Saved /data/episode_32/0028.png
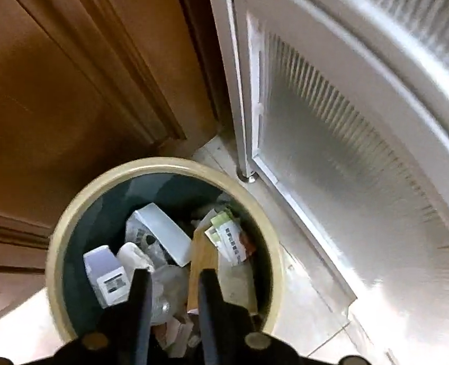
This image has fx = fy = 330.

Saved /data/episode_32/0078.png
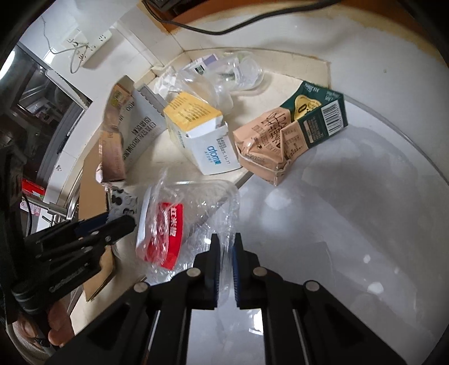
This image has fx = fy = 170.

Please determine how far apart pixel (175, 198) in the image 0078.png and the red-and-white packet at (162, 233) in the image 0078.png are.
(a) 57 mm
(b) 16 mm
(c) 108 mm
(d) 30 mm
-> (d) 30 mm
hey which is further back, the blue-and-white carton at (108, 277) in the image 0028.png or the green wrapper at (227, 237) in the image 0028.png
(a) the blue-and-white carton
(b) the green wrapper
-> (b) the green wrapper
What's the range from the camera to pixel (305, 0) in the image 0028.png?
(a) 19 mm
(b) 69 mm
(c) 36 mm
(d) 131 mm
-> (d) 131 mm
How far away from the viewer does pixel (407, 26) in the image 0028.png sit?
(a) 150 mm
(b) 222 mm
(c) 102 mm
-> (c) 102 mm
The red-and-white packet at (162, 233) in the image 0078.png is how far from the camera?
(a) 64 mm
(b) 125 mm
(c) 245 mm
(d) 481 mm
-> (b) 125 mm
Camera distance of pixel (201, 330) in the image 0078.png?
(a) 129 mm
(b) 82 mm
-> (a) 129 mm
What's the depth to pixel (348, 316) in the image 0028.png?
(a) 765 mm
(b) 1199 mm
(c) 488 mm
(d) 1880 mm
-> (c) 488 mm
